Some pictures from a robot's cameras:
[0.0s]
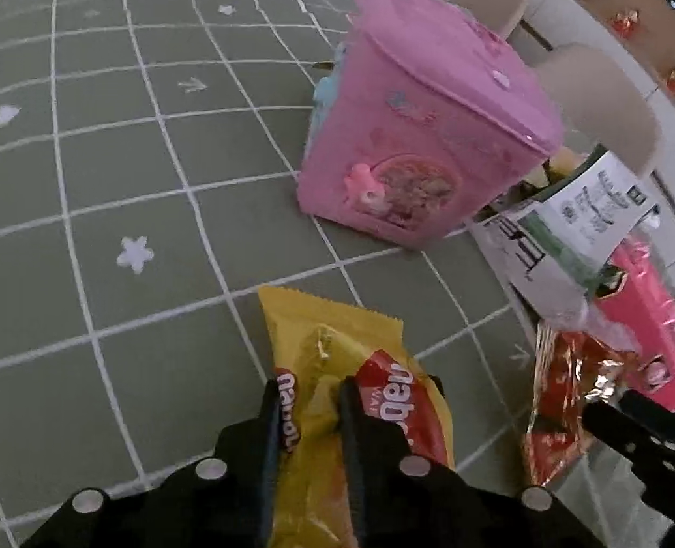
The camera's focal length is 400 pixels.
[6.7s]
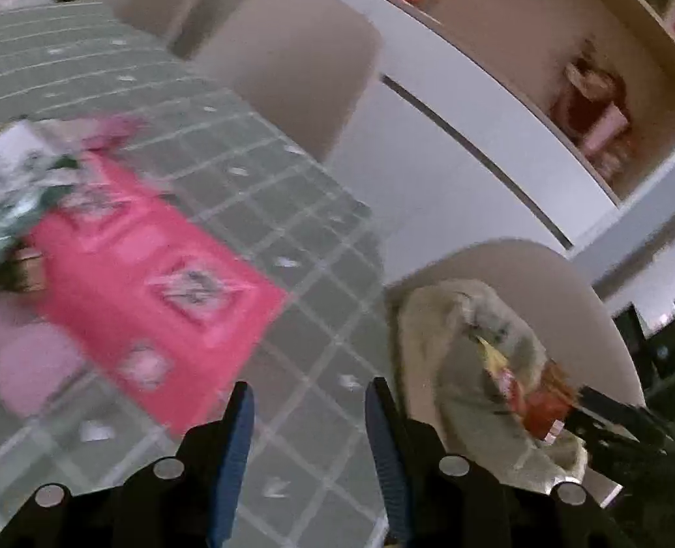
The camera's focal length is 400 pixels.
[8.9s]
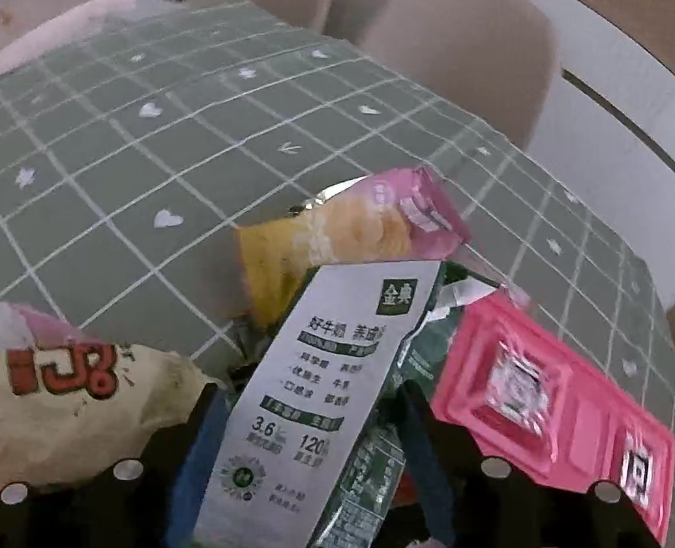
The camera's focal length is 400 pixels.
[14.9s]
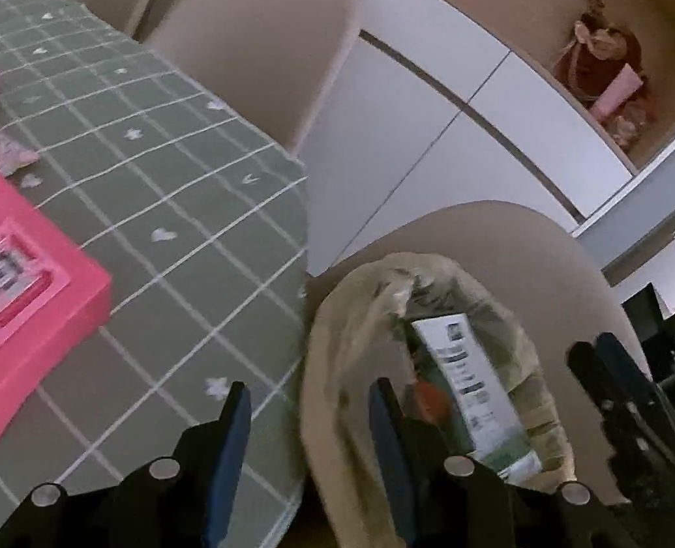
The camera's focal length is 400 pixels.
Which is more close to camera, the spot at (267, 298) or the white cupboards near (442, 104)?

spot at (267, 298)

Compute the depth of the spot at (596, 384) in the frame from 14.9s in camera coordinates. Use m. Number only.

0.172

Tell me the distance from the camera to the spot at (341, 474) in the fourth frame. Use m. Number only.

0.194

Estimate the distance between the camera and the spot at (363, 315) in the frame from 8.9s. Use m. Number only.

0.126

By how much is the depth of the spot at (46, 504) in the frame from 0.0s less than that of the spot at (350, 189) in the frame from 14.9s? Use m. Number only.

1.009

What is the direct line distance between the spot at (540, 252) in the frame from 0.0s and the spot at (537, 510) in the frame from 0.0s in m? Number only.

0.159

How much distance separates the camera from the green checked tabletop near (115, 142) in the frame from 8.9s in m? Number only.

0.220

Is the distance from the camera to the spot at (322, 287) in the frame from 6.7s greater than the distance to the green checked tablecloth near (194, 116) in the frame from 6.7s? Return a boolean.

false

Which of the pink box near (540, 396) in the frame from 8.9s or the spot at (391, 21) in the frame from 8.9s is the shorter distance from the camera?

pink box near (540, 396) in the frame from 8.9s

